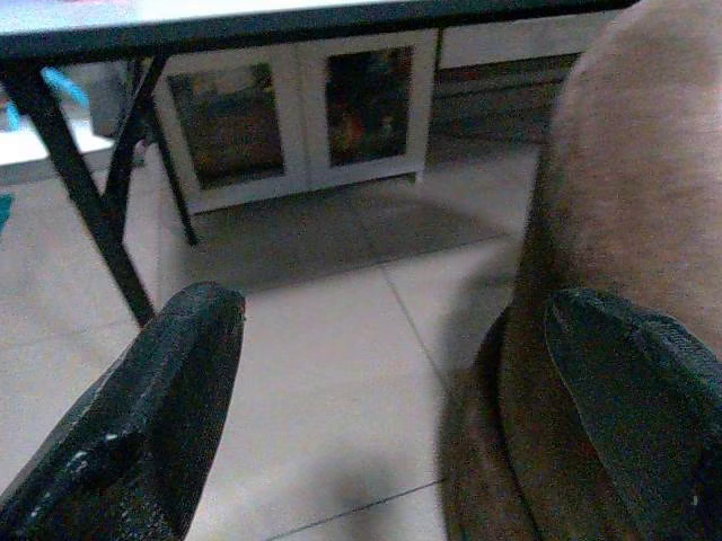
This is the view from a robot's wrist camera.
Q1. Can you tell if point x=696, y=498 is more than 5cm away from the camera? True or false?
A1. true

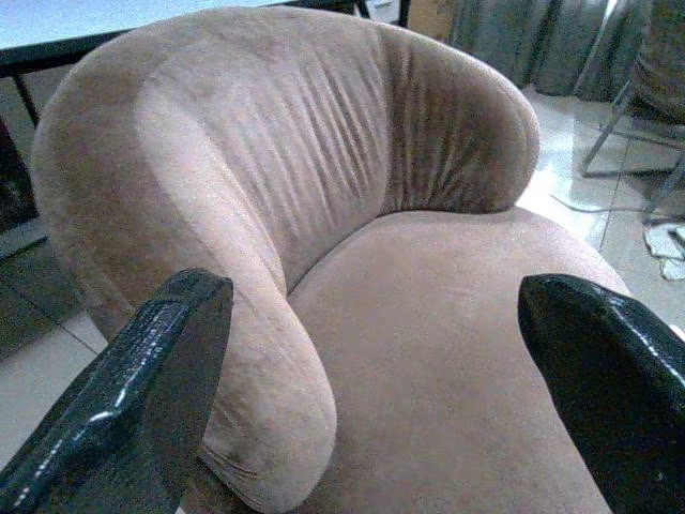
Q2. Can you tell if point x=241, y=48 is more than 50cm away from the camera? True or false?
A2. true

